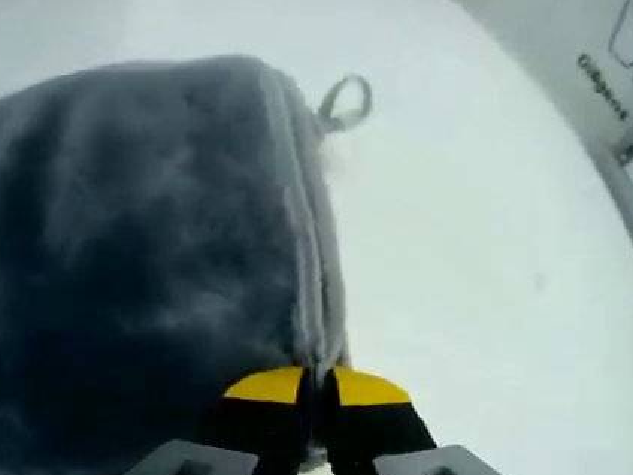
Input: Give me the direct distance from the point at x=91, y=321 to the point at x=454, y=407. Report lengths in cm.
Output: Looks like 17.8 cm.
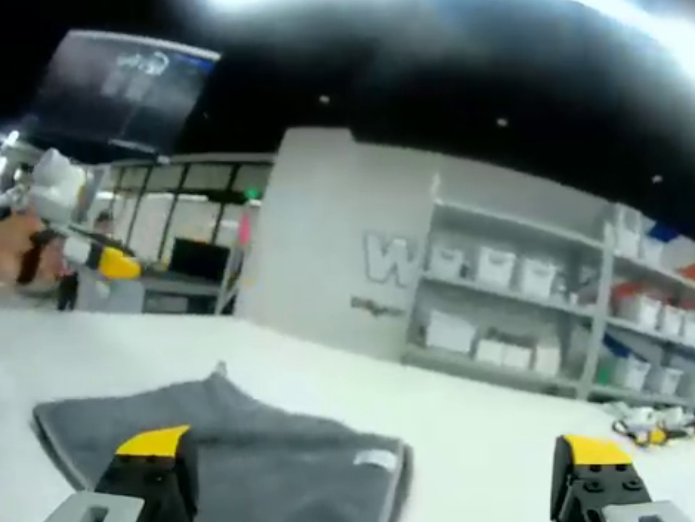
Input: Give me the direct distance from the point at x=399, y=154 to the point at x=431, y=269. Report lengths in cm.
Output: Looks like 144.7 cm.
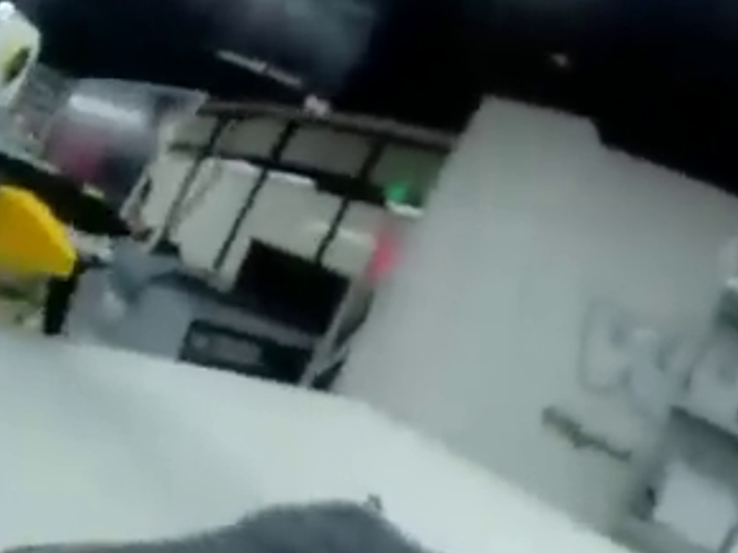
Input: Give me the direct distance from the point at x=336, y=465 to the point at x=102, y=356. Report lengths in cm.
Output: Looks like 37.2 cm.
